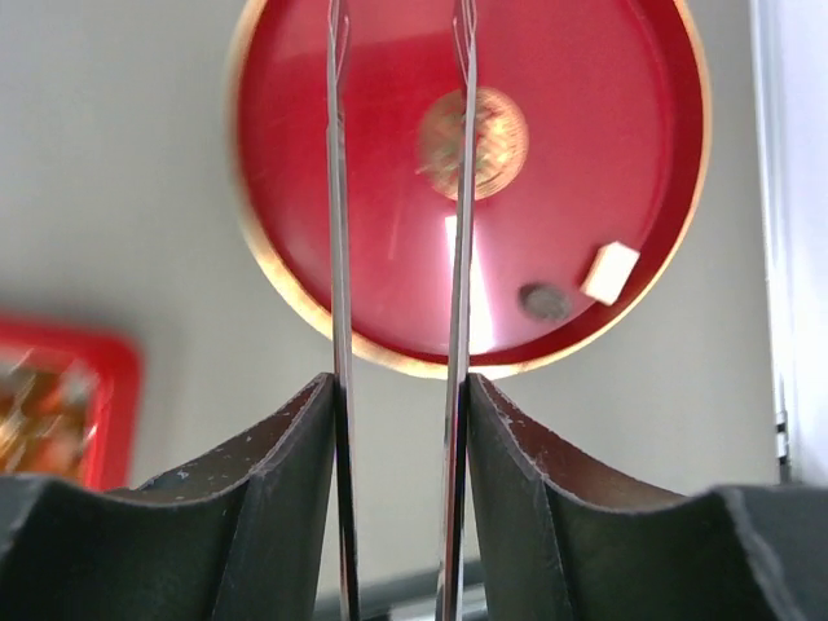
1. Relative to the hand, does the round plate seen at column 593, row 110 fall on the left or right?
right
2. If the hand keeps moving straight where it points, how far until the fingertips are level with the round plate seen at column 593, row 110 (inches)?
about 9.6 inches
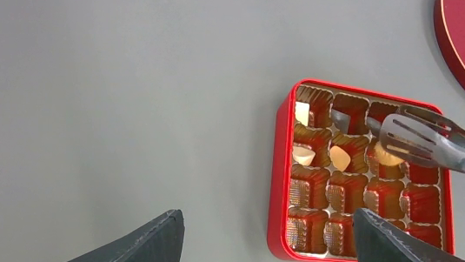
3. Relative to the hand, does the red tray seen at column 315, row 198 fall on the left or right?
right
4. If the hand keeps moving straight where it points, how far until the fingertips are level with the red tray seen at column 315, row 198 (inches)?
about 5.5 inches
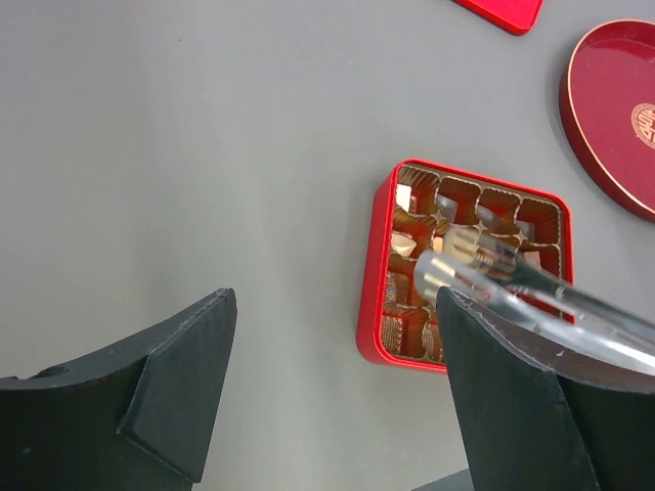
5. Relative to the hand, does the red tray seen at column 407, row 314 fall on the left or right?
right
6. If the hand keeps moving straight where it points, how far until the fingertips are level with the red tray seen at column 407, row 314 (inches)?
about 4.1 inches
